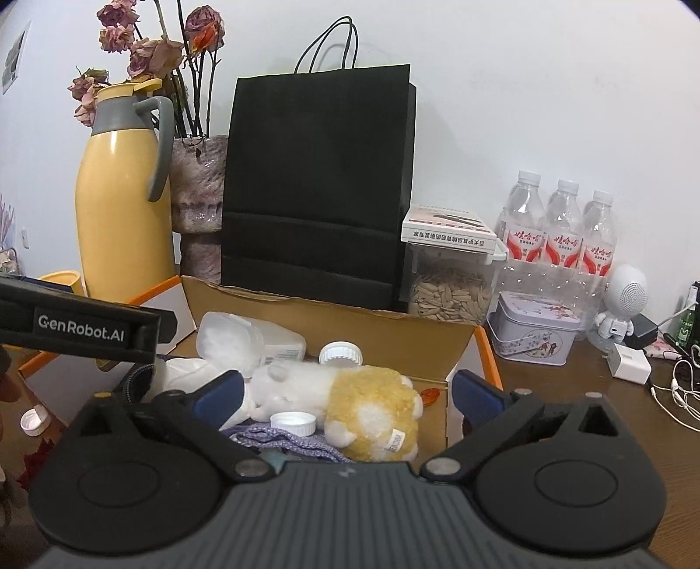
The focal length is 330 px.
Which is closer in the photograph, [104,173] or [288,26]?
[104,173]

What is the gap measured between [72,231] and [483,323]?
1122 mm

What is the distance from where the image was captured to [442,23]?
34.8cm

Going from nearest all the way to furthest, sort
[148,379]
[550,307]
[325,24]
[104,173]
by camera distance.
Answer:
1. [148,379]
2. [104,173]
3. [550,307]
4. [325,24]

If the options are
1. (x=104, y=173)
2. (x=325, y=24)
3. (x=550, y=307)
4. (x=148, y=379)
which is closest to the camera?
(x=148, y=379)

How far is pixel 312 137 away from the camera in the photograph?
1.211 ft

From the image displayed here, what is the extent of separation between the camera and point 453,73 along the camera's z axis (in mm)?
378

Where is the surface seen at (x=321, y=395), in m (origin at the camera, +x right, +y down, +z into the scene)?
(-0.019, 0.069, 0.214)

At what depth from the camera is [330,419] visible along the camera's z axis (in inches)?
6.54

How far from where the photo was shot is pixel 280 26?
16.04 inches

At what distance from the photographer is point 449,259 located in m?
0.357

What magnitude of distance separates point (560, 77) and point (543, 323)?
36.4cm

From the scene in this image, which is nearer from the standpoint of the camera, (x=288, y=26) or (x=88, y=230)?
(x=88, y=230)

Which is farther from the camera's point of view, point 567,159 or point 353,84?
point 567,159

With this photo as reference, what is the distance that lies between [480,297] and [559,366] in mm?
143

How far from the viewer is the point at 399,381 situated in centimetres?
19.2

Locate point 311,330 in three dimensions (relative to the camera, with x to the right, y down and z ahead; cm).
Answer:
(-3.7, 3.7, 31.9)

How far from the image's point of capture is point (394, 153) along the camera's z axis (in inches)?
13.27

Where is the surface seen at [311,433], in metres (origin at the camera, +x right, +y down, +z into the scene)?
(-0.021, 0.076, 0.165)

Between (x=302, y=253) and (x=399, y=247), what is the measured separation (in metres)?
0.126

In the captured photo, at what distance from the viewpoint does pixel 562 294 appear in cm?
39.5

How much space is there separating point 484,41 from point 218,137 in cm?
41.9

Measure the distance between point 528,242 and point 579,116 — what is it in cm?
22.3
